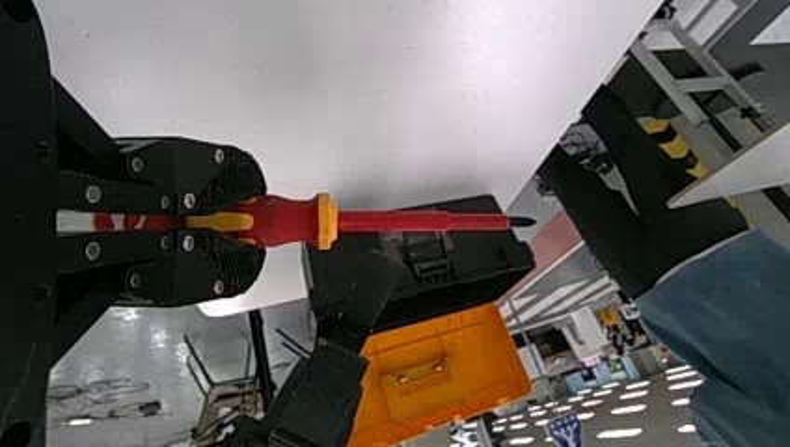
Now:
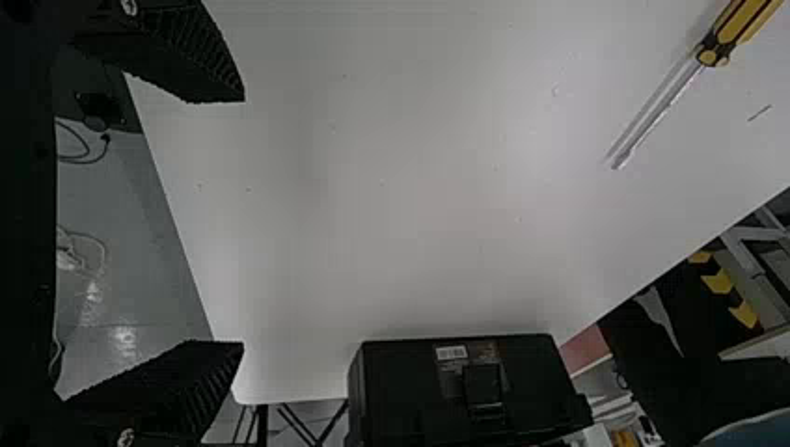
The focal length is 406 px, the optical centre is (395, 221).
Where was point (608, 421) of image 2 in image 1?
[592, 303]
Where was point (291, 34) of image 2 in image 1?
out of view
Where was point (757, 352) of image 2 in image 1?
[701, 196]
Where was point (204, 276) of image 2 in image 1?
hidden
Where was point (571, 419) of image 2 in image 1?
[512, 265]
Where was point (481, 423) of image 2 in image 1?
[426, 279]
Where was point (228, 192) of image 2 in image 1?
[65, 41]
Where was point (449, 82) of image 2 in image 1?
out of view
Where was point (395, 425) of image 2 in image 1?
[342, 292]
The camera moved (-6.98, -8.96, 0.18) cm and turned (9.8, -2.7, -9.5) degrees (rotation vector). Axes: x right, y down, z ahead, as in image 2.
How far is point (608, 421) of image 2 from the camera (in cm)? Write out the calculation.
Same point in image 1: (592, 303)
Lens distortion: small
Without the rotation = (592, 303) rotated by (-9.8, 2.7, 9.5) degrees = (605, 418)
Shift in x = 605 - 608 = -3 px, too small to triangulate
Estimated depth ≈ 711.4 cm
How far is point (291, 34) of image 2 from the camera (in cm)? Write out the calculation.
Same point in image 1: out of view, so can't triangulate
Estimated depth ≈ 22.1 cm
